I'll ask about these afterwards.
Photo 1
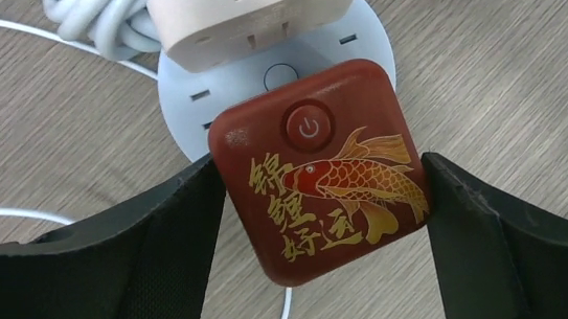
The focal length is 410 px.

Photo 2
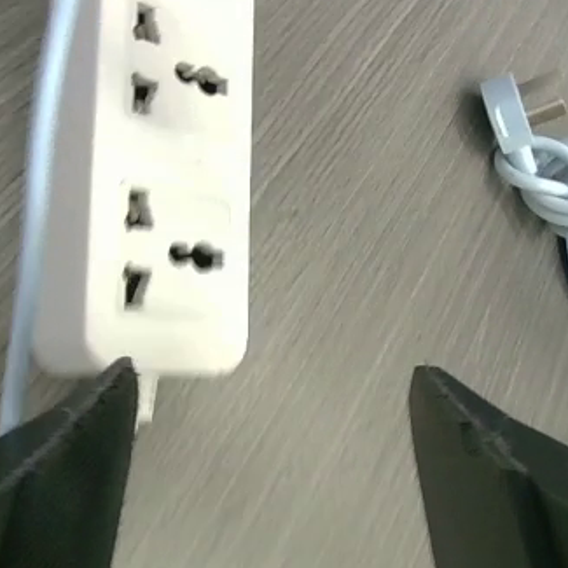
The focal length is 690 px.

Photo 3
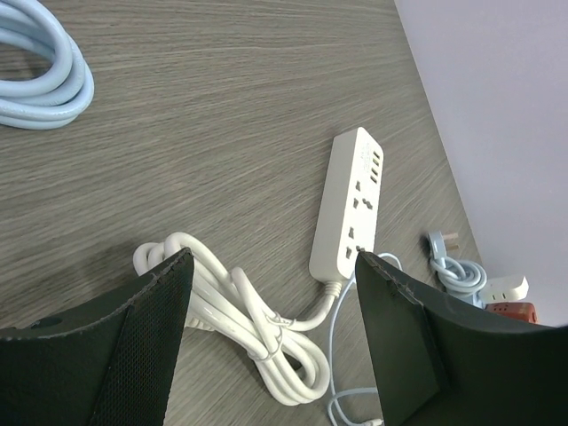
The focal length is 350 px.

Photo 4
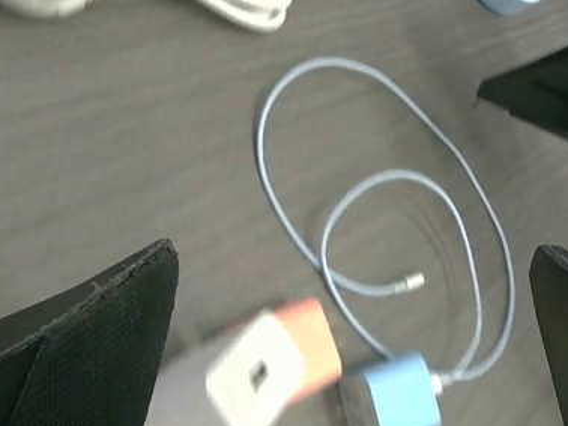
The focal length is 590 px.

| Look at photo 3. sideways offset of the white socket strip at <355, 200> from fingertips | 6.9 cm to the right. |
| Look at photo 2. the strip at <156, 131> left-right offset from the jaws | 3.1 cm to the left. |
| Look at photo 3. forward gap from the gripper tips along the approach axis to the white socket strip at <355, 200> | 13.4 cm. |
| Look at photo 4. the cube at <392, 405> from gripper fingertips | 17.8 cm. |
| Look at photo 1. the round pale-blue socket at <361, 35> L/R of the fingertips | Right. |
